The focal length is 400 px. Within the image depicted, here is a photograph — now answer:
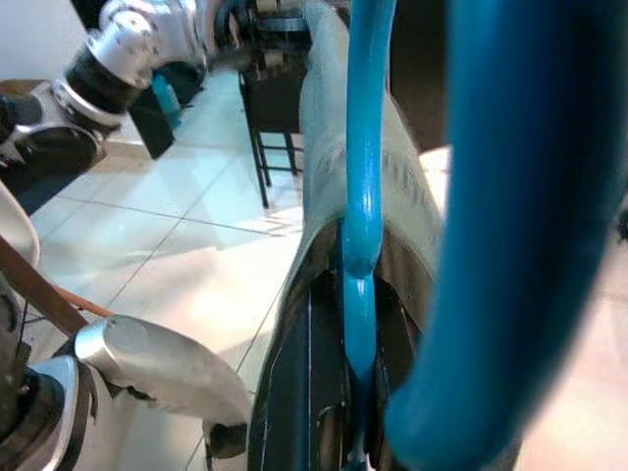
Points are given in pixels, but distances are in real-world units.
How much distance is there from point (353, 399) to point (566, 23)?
63 mm

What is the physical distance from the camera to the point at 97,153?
38.4cm

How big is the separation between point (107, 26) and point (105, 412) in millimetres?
341

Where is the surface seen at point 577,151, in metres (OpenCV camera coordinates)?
(0.034, -0.010, 0.051)

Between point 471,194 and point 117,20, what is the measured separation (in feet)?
1.21

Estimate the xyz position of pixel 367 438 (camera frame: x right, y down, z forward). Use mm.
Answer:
(10, 37, 70)

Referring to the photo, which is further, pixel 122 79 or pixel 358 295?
pixel 122 79

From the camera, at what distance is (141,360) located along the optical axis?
1.455 ft

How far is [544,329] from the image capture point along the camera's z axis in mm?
55

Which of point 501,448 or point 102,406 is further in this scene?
point 102,406

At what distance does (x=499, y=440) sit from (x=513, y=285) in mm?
27

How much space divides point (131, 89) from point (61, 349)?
0.28 m

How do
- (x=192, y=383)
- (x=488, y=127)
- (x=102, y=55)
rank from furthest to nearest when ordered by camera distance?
(x=192, y=383) > (x=102, y=55) > (x=488, y=127)

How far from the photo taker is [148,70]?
1.178 feet

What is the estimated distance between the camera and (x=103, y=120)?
14.46 inches

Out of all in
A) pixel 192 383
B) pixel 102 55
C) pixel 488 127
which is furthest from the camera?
pixel 192 383

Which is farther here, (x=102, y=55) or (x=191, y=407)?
(x=191, y=407)

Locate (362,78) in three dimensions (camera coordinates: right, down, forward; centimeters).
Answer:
(0.9, -2.7, 7.1)

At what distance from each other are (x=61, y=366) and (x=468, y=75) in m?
0.42

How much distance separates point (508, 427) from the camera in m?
0.06

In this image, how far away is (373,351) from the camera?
0.07 meters

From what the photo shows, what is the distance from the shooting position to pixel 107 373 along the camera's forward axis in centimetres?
41.6

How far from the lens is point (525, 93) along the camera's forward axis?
0.05 m
